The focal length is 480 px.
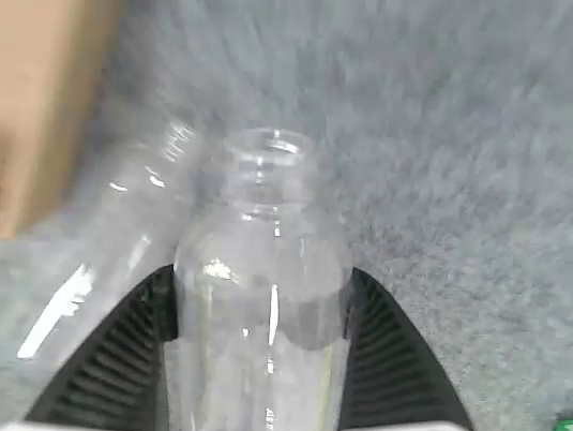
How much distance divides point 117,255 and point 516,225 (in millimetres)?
191

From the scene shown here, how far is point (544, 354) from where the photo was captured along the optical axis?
260mm

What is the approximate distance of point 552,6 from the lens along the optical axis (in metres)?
0.211

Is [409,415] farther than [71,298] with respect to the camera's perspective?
No

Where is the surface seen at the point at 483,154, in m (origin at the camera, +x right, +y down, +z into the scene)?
(0.092, -0.028, 0.226)

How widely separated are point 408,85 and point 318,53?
0.140 feet

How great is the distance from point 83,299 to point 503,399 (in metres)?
0.224

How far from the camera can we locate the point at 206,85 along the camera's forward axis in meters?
0.207

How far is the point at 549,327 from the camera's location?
255 mm

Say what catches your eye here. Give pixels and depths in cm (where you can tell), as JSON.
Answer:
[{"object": "clear uncapped bottle", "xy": [264, 258]}, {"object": "cardboard box", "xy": [15, 77], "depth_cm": 20.2}]

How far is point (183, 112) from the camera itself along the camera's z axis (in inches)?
8.22

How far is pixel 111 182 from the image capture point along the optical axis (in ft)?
0.700

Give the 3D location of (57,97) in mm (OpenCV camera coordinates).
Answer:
(-75, -39, 158)

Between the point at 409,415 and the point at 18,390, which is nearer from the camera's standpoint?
the point at 409,415

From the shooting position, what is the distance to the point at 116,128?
0.208m

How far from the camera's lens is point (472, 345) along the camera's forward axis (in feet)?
0.834

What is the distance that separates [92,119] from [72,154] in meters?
0.018

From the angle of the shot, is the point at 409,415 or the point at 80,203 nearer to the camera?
the point at 409,415
